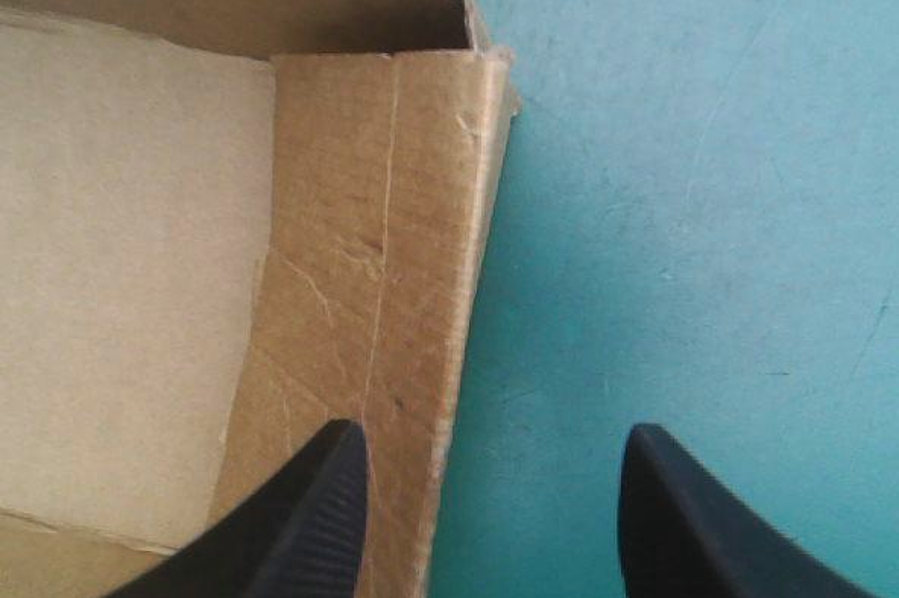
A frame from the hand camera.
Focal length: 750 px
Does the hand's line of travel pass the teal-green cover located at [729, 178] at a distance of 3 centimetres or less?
Nope.
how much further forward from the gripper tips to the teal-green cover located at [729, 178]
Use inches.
Approximately 5.3 inches.
